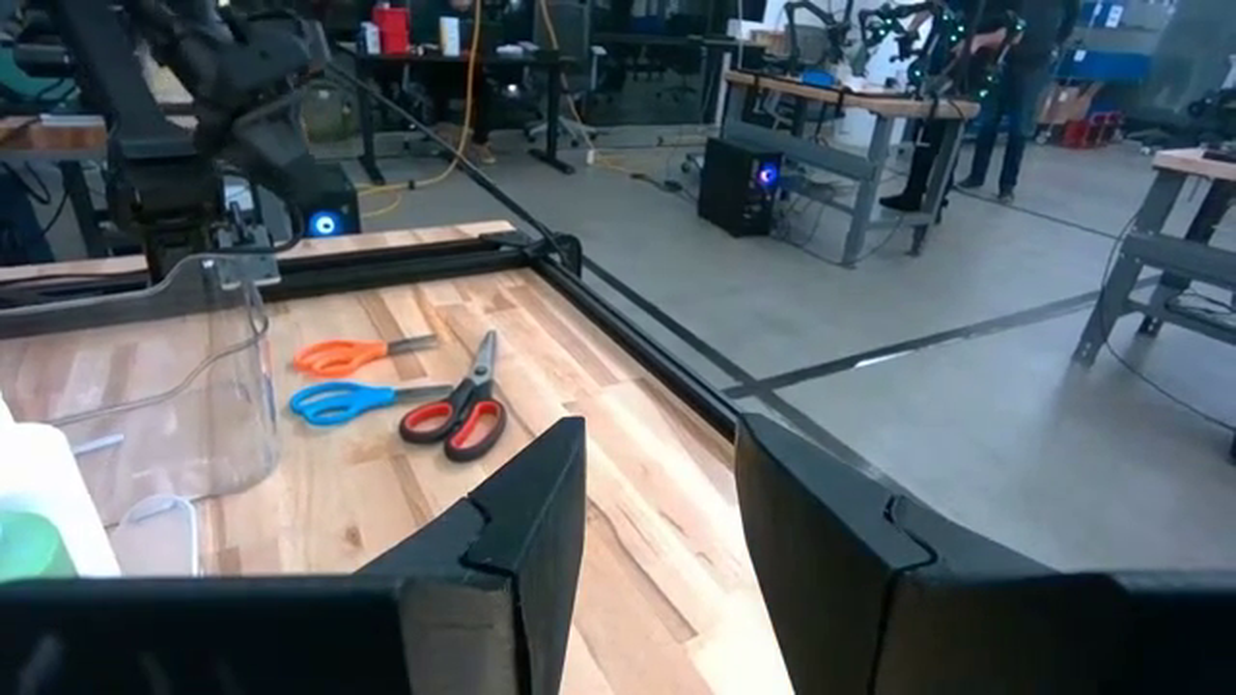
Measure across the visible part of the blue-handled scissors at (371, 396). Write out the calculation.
Physical span ≈ 10.8 cm
Endpoints: (292, 410), (435, 386)
Span in the image = √((435 − 292)² + (410 − 386)²) = 145 px
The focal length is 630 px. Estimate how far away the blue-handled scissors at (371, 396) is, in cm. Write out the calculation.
Distance from the camera = focal length × physical span ÷ span in the image = 630 × 10.8 ÷ 145 = 46.9 cm
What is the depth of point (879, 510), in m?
0.072
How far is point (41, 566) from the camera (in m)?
0.186
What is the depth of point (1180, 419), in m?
2.251
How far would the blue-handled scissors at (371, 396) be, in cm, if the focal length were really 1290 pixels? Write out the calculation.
Distance from the camera = focal length × physical span ÷ span in the image = 1290 × 10.8 ÷ 145 = 96.1 cm
